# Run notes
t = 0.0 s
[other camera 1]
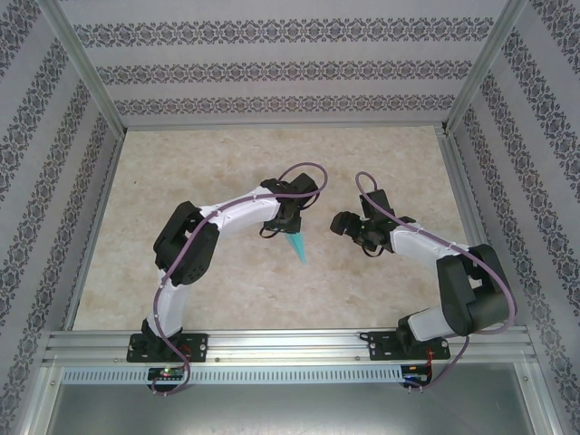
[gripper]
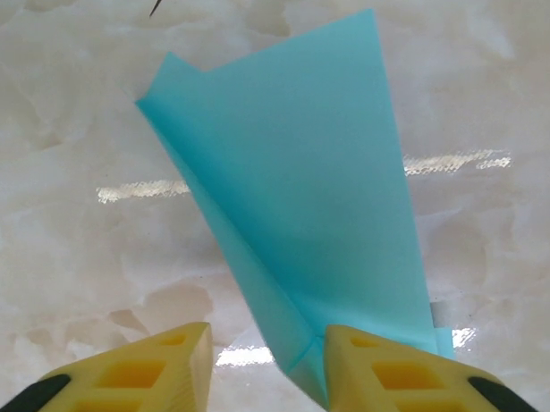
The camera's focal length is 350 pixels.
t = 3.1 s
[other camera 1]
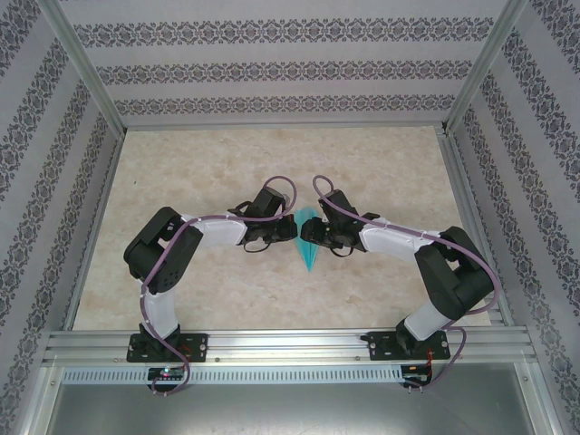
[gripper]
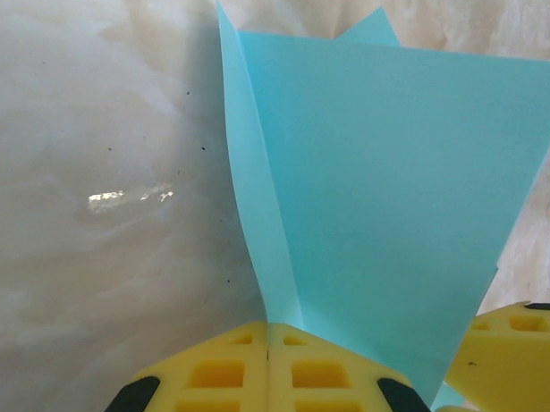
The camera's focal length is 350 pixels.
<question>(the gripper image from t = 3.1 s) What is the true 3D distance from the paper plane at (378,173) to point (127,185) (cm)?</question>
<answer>6.7 cm</answer>
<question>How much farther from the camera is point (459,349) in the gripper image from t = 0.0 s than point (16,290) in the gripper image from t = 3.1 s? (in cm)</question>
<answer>5.4 cm</answer>
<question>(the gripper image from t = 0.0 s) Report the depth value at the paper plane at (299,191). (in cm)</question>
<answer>11.6 cm</answer>
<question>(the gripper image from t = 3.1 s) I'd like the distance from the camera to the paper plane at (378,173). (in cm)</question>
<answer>9.9 cm</answer>
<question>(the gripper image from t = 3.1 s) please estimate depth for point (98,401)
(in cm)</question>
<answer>8.3 cm</answer>
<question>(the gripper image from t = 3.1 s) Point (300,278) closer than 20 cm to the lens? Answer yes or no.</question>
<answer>yes</answer>
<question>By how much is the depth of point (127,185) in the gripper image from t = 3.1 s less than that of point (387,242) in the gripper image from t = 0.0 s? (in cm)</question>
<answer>3.4 cm</answer>
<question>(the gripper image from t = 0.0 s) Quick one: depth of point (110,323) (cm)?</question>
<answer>13.1 cm</answer>
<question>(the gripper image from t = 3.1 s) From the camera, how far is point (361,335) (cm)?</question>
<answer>10.9 cm</answer>
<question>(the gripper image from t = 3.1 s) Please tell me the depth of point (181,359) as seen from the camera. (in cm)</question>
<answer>6.9 cm</answer>
